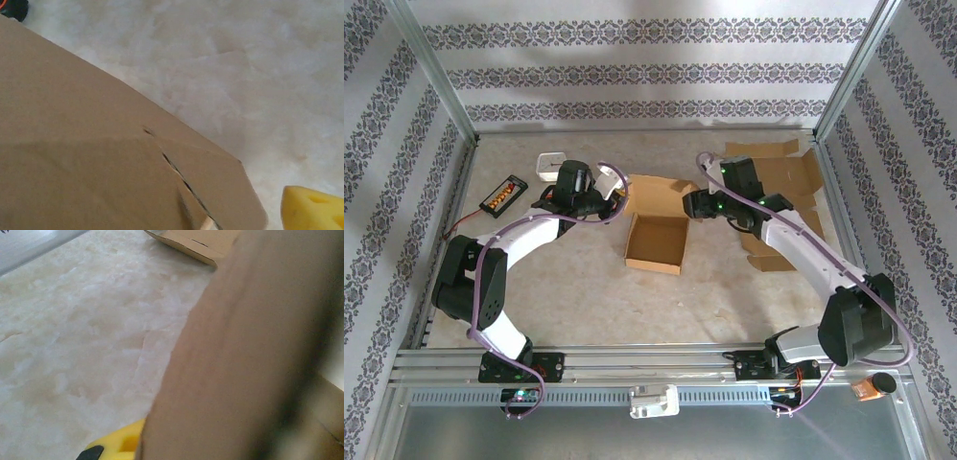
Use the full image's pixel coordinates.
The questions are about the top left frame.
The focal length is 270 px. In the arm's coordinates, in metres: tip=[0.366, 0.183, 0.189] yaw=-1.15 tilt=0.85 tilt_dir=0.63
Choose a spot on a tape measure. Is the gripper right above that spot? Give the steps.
Tape measure: at (6, 2)
Spot straight below the gripper: (244, 201)
Gap right in the image ≈ -0.306 m
Gap up in the image ≈ 0.255 m
Image right, in the arm's axes = (cos(yaw), sin(yaw)) = (cos(-1.15), sin(-1.15)) = (0.408, -0.913)
Image up, in the arm's axes = (-sin(yaw), cos(yaw)) = (0.913, 0.408)
Move = gap right × image right + gap up × image up = -0.306 × (0.408, -0.913) + 0.255 × (0.913, 0.408) = (0.108, 0.383) m
Target = tip + move = (0.366, 0.183) + (0.108, 0.383) = (0.474, 0.566) m
Length of the move = √(0.108² + 0.383²) = 0.398 m
Lined up (within 0.02 m)? 0.398 ≥ 0.02, so no
